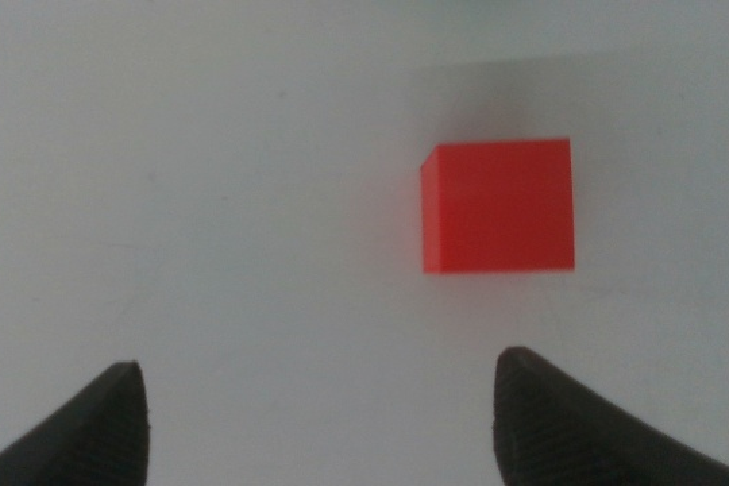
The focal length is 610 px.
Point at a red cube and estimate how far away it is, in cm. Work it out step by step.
Position in the image: (498, 204)
Edge pixels: (495, 143), (499, 272)
Size in pixels = √((499 - 495)² + (272 - 143)²) = 129 px
True size ≈ 4.7 cm
Depth = focal length · true size / size in pixels = 610 · 4.7 / 129 = 22.2 cm
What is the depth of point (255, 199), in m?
0.284
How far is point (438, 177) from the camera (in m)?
0.226
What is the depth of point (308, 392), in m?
0.279
